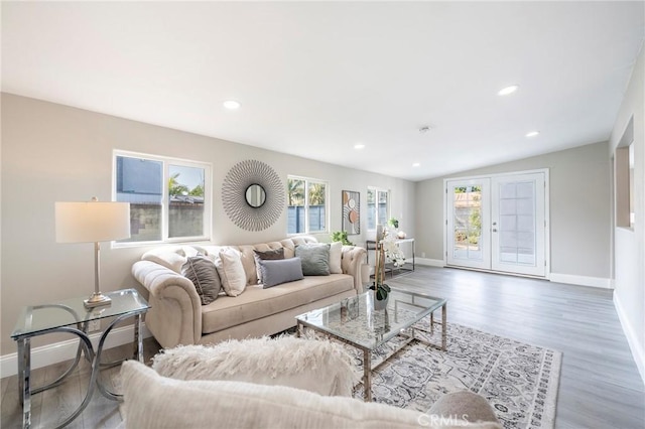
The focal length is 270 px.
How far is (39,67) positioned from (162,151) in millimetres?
1098

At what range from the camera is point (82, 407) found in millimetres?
1596

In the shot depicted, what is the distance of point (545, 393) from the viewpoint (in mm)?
1839

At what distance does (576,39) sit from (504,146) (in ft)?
9.31

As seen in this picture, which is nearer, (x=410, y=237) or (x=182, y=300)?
(x=182, y=300)

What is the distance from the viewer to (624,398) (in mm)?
1806

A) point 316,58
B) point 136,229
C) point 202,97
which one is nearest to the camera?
point 316,58

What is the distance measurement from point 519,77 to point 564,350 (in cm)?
244

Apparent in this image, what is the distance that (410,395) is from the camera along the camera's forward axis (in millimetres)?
1811

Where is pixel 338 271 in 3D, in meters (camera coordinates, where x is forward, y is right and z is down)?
(3.49, 0.20, 0.73)

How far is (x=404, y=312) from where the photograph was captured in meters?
2.27

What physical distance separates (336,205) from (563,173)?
168 inches

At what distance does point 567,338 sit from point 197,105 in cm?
414

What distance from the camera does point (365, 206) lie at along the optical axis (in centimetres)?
552

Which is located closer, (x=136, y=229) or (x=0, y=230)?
(x=0, y=230)

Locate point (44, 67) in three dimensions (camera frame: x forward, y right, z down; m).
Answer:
(1.77, -1.81, -0.96)

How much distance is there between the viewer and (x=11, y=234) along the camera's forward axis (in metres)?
2.04

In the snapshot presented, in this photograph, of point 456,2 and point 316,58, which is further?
point 316,58

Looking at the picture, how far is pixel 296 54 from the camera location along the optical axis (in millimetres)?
1817

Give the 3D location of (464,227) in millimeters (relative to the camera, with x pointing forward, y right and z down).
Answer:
(6246, 3262, 290)

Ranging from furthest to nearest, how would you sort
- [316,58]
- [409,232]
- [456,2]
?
[409,232], [316,58], [456,2]

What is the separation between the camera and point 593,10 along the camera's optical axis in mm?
1654

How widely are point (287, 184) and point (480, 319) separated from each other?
301 cm
